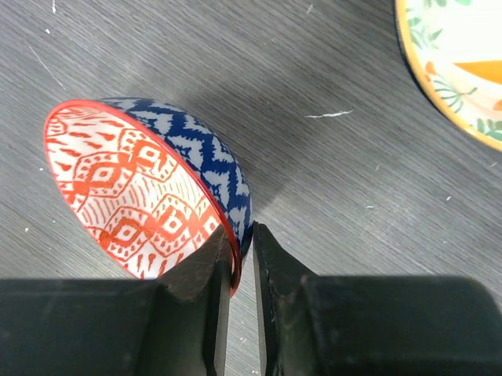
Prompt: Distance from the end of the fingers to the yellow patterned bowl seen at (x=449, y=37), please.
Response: 0.121 m

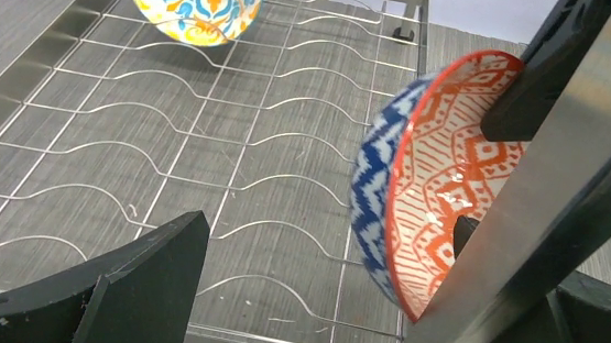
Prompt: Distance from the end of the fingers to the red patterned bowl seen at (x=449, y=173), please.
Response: 0.090 m

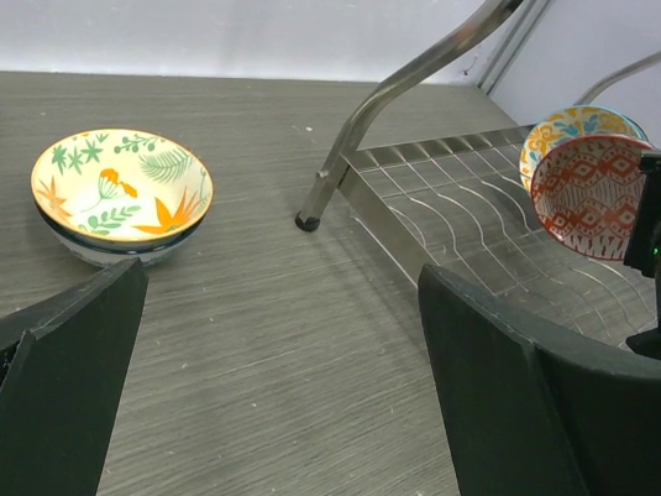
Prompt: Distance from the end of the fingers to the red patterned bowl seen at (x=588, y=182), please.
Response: 0.413 m

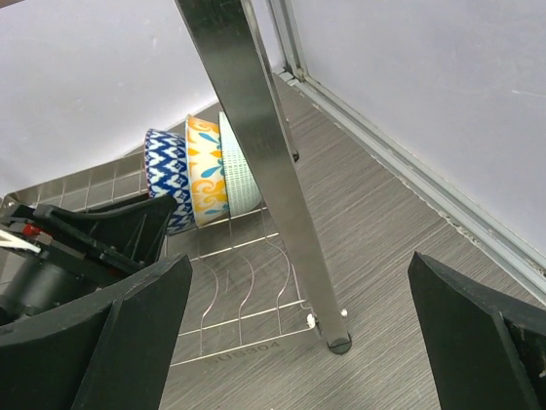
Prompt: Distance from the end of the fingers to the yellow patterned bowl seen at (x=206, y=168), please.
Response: 0.243 m

